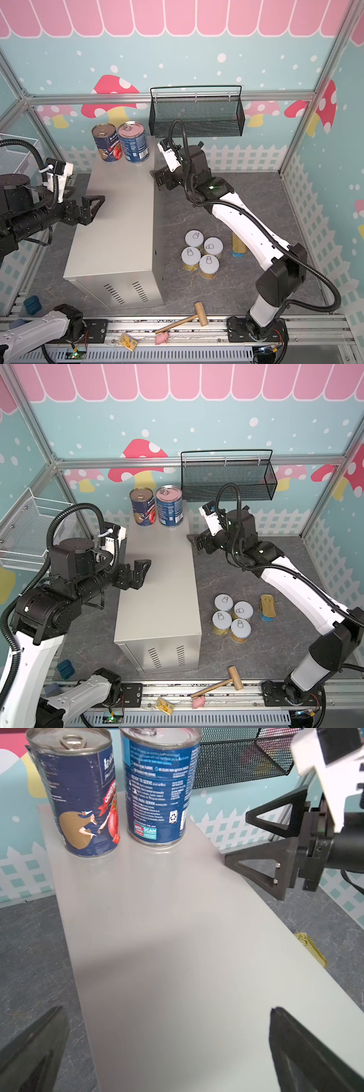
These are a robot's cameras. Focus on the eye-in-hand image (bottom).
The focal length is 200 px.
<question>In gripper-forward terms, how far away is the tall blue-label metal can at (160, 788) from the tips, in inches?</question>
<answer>About 7.1 in</answer>
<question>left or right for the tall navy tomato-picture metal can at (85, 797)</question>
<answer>Left</answer>
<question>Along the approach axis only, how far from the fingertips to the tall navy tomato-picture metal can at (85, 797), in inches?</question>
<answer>About 6.3 in</answer>
